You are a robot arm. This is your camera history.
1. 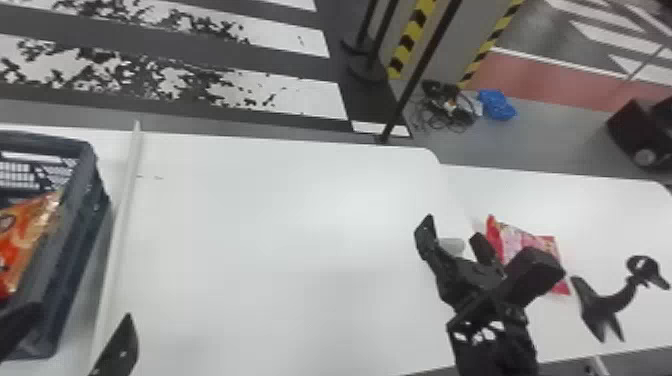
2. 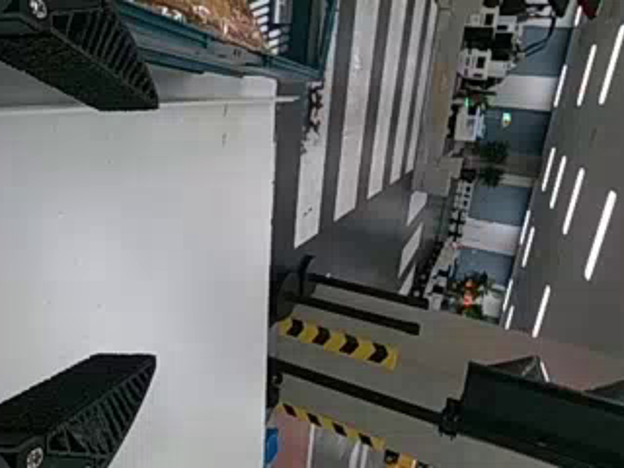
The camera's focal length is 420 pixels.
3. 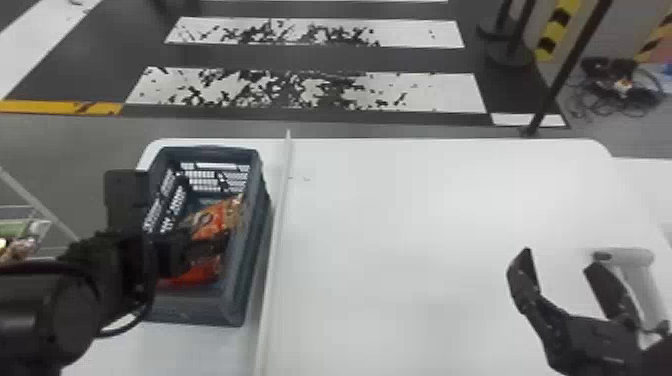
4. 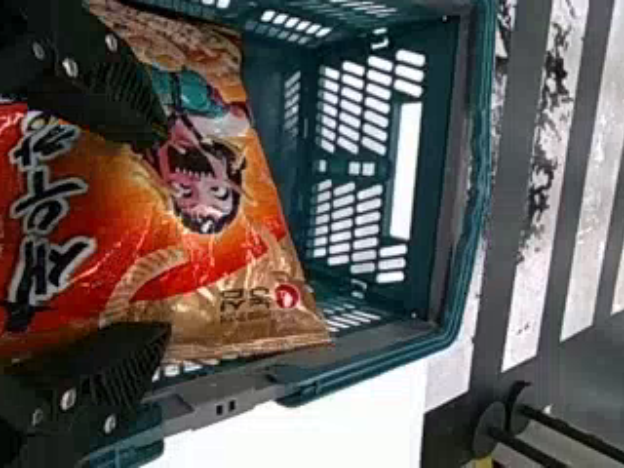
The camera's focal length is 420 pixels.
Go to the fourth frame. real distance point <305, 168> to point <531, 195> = 2.16 meters
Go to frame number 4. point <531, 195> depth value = 2.18 meters
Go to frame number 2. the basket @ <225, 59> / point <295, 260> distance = 2.61 meters
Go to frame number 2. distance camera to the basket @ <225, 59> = 0.30 meters
